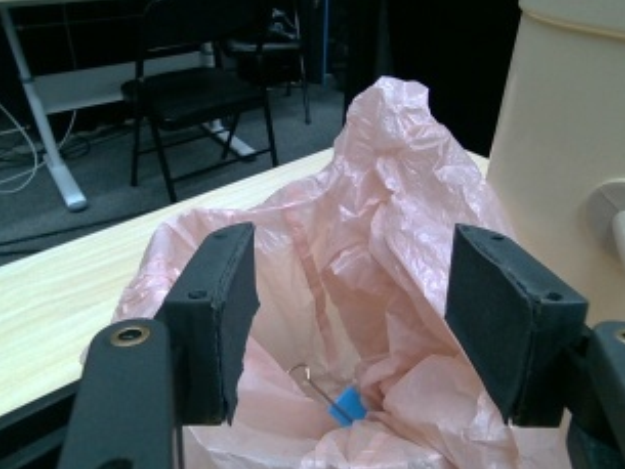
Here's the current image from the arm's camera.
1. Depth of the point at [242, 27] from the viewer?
143.3 cm
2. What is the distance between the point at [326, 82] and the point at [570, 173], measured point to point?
275.8 cm
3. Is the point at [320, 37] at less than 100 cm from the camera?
No
